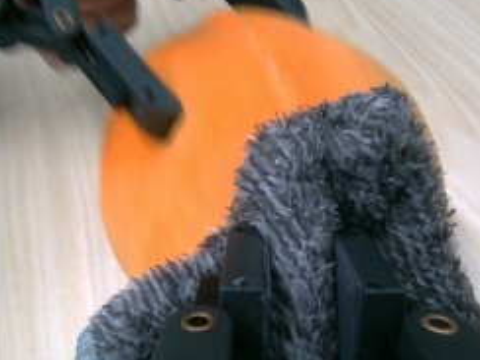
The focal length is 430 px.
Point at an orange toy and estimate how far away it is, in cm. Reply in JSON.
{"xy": [252, 67], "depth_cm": 12.1}
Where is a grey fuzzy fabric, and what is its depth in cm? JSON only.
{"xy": [339, 170], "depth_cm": 8.2}
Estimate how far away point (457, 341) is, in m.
0.063
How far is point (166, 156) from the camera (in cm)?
11.6
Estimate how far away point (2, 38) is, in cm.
13.8
